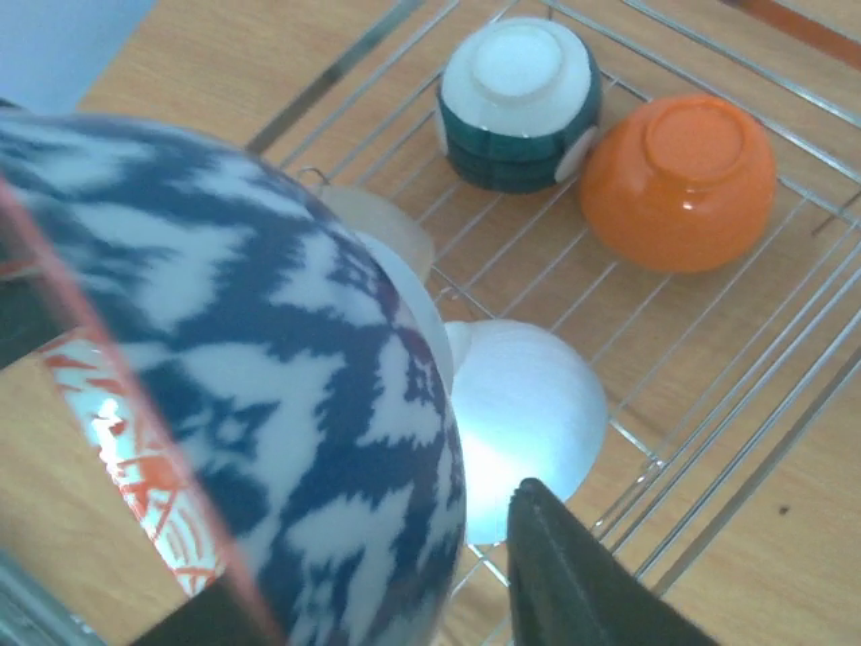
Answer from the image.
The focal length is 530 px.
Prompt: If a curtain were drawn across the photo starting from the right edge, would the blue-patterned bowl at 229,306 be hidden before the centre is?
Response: No

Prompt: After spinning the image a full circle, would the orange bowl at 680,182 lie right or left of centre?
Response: Right

